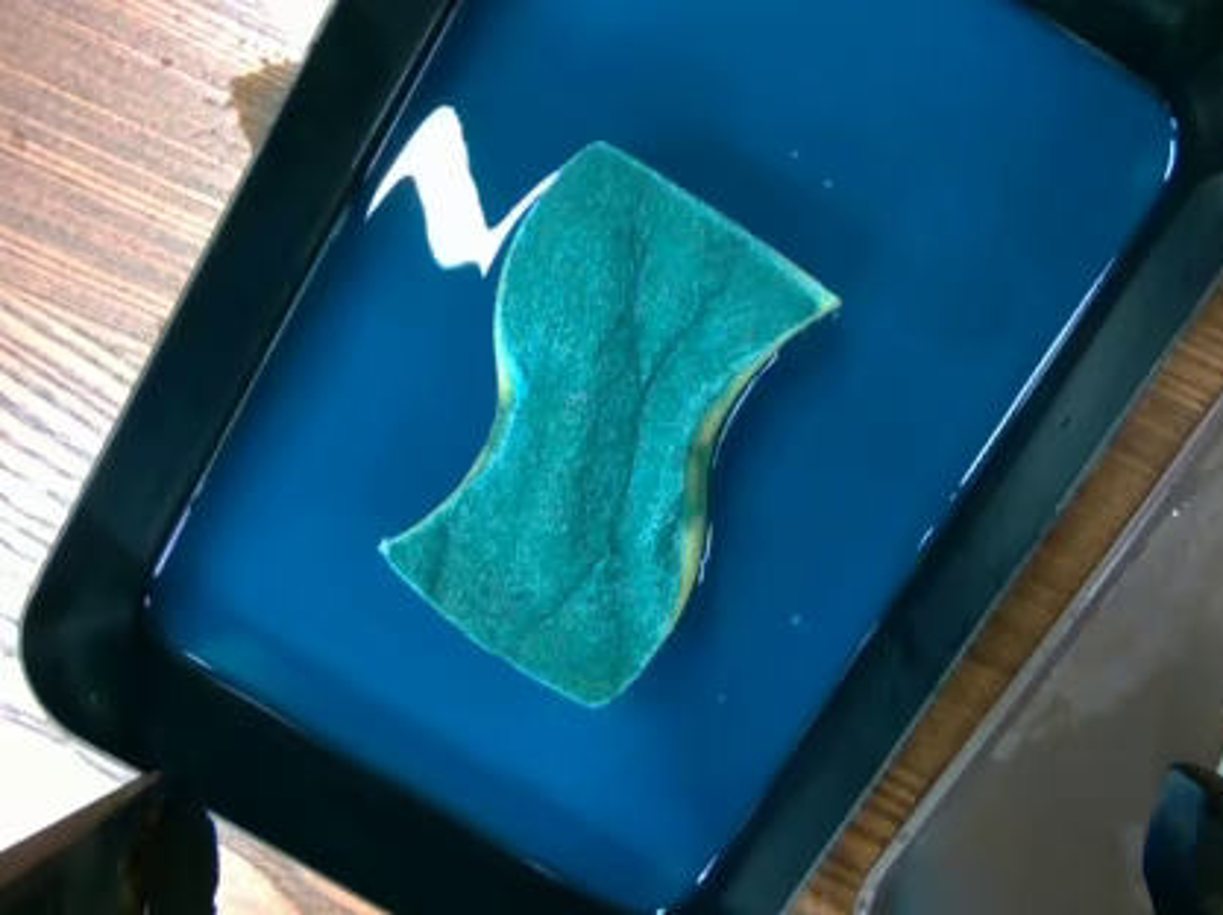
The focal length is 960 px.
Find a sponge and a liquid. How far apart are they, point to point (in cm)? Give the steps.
Sponge: pixel (652, 303), depth ≈ 20.9 cm
Liquid: pixel (846, 95), depth ≈ 22.9 cm
Difference across the image ≈ 7.1 cm
Depth difference = 22.9 − 20.9 = 2.0 cm
Distance = √(difference across the image² + depth difference²) = √(7.1² + 2.0²) = 7.4 cm
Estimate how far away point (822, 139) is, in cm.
23.1
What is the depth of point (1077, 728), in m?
0.252
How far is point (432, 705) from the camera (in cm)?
25.6
